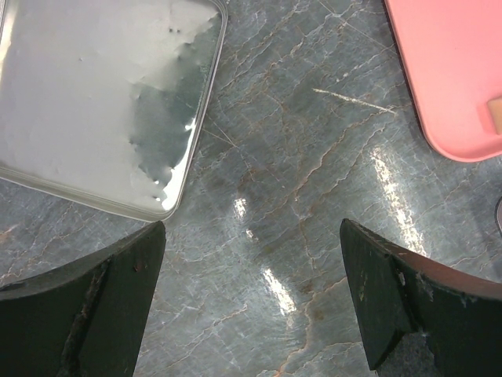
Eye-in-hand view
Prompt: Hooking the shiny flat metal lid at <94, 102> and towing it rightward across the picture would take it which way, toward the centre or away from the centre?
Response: toward the centre

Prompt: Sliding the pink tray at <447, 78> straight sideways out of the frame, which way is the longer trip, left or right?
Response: left

